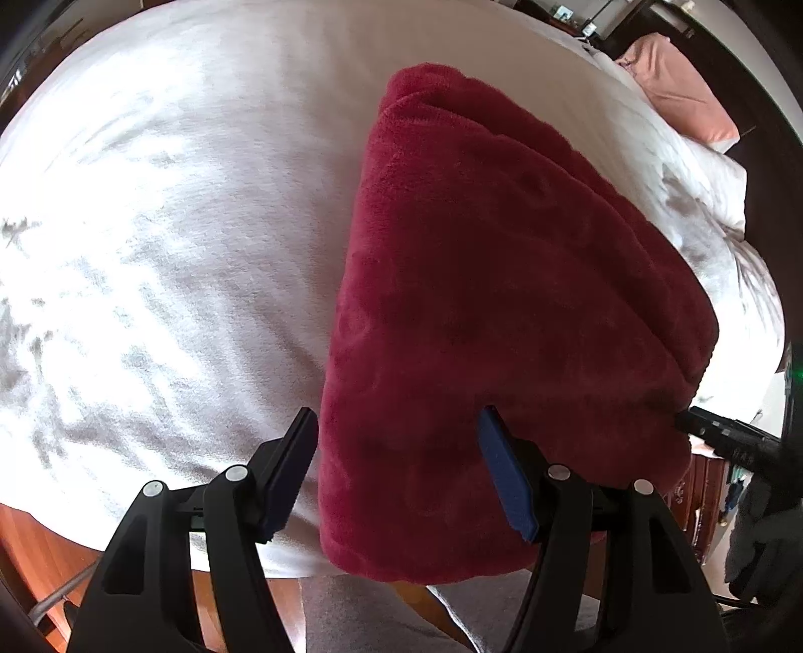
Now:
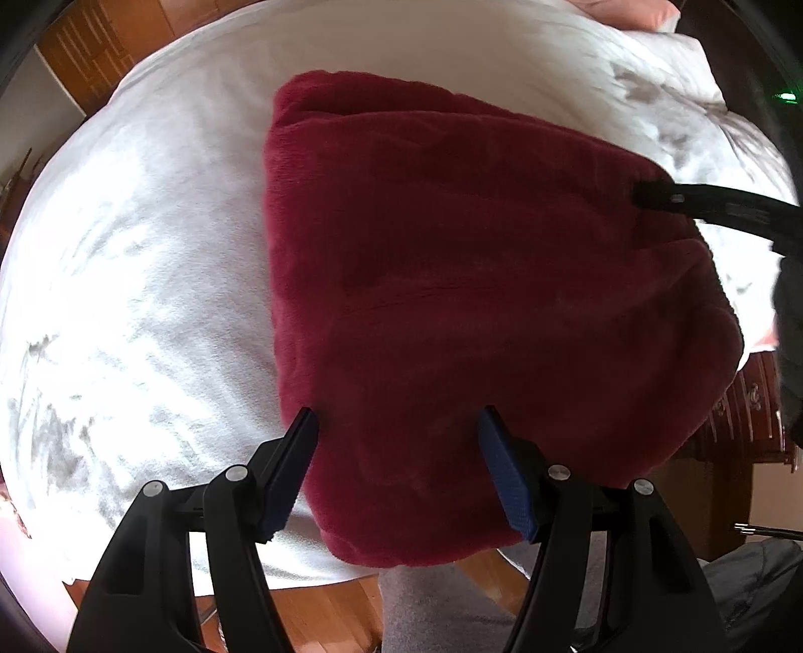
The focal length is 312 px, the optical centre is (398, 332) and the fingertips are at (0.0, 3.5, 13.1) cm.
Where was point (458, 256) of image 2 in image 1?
[528, 310]
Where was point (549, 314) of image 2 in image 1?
[569, 380]
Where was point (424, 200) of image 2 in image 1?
[522, 255]
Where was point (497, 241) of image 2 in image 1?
[555, 307]
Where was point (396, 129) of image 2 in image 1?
[520, 173]
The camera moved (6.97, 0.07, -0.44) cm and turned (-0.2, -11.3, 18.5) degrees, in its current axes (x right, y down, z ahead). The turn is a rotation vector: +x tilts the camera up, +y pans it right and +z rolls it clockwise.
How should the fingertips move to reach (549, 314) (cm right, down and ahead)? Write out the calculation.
Match in image 1: (569, 380)
Lens distortion: too large to triangulate
Depth ≈ 15.1 cm
Right of the camera ≈ 8.0 cm
Down from the camera ≈ -0.9 cm
Offset = (right, down, depth) − fingertips = (8.0, -0.9, 15.1) − (0.0, 3.5, 13.1) = (8.0, -4.4, 2.0) cm
Between the fingers? no
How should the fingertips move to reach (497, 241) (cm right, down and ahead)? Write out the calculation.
Match in image 1: (555, 307)
Lens distortion: too large to triangulate
Depth ≈ 15.0 cm
Right of the camera ≈ 5.1 cm
Down from the camera ≈ -4.7 cm
Offset = (right, down, depth) − fingertips = (5.1, -4.7, 15.0) − (0.0, 3.5, 13.1) = (5.1, -8.2, 1.9) cm
Between the fingers? no
